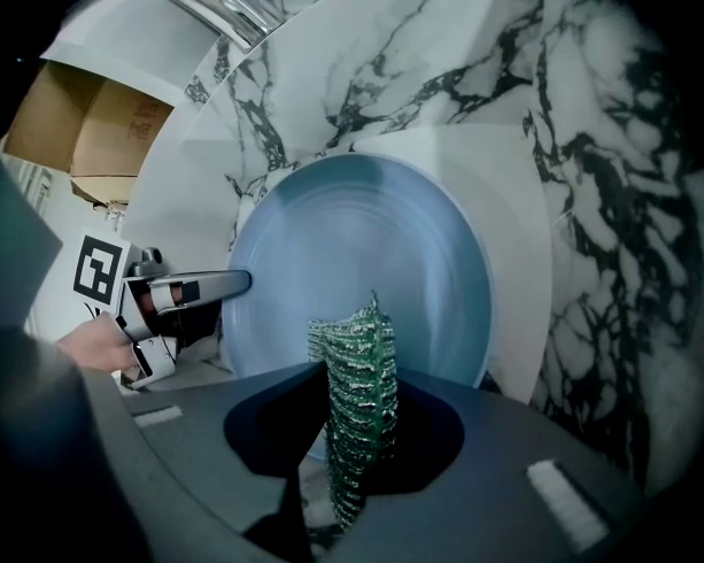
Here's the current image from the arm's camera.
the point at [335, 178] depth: 13.3 centimeters
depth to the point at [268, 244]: 17.8 centimeters
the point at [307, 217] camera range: 15.8 centimeters
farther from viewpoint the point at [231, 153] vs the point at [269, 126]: The point at [231, 153]
